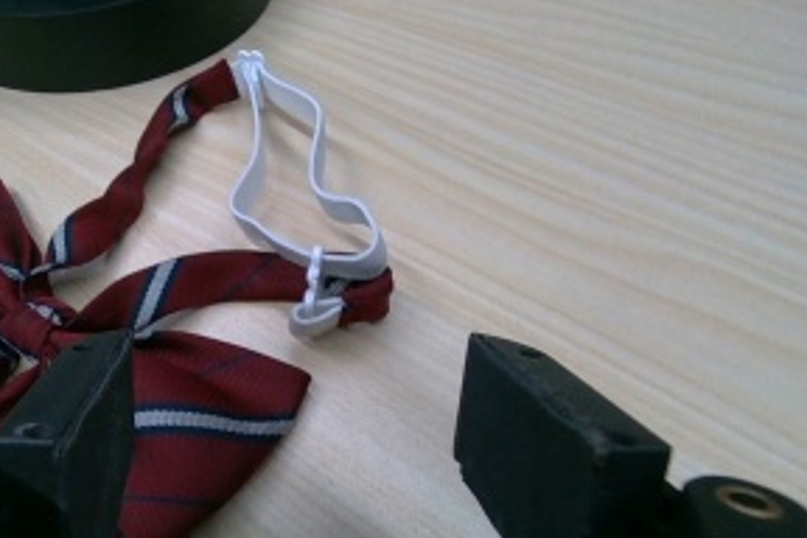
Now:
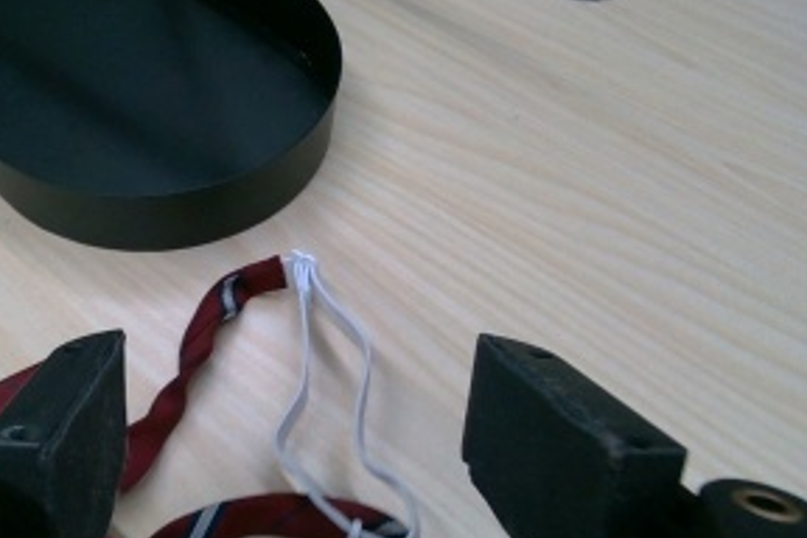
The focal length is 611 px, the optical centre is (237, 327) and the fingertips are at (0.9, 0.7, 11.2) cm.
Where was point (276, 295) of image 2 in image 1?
[230, 108]
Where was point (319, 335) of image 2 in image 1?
[274, 134]
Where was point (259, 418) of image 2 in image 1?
[218, 207]
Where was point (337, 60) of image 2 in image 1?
out of view
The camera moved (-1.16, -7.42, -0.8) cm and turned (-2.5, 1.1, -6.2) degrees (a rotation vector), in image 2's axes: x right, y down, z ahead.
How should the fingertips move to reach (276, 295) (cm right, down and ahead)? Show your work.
Match in image 1: (230, 108)
Lens distortion: small
Without the rotation = (230, 108) rotated by (2.5, -1.1, 6.2) degrees = (244, 77)
Shift in y = 77 - 295 = -218 px
Pixels from centre = 77 - 327 = -250 px
Depth = (focal length * move down - pixels from centre * move ahead) / shift = (611 * (-7.42) - (-250) * (-0.8)) / (-218) = (-4533.62 - 200) / (-218) = -4733.62 / (-218) = 21.7 cm
Right of the camera = (x - centre x) * depth / focal length = (276 - 237) * 21.7 / 611 = 1.4 cm
Down from the camera = (y - centre y) * depth / focal length = (295 - 327) * 21.7 / 611 = -1.1 cm
Offset = (right, down, depth) - fingertips = (1.4, -1.1, 21.7) - (0.9, 0.7, 11.2) = (0.5, -1.8, 10.5) cm
Between the fingers? no
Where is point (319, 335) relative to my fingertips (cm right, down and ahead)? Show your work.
Match in image 1: (274, 134)
Lens distortion: small
Without the rotation = (274, 134) rotated by (2.5, -1.1, 6.2) degrees = (285, 109)
Shift in y = 109 - 335 = -226 px
Pixels from centre = 109 - 327 = -218 px
Depth = (focal length * move down - pixels from centre * move ahead) / shift = (611 * (-7.42) - (-218) * (-0.8)) / (-226) = (-4533.62 - 174.4) / (-226) = -4708.02 / (-226) = 20.8 cm
Right of the camera = (x - centre x) * depth / focal length = (319 - 237) * 20.8 / 611 = 2.8 cm
Down from the camera = (y - centre y) * depth / focal length = (335 - 327) * 20.8 / 611 = 0.3 cm
Offset = (right, down, depth) - fingertips = (2.8, 0.3, 20.8) - (0.9, 0.7, 11.2) = (1.9, -0.4, 9.6) cm
Between the fingers? no
